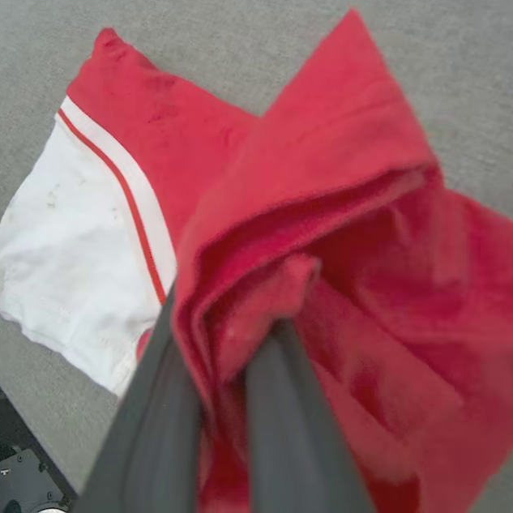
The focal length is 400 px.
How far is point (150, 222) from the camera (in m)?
0.192
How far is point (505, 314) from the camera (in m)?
0.136
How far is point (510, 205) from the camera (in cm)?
15.5
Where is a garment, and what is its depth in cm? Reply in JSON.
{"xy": [438, 353], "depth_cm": 13.2}
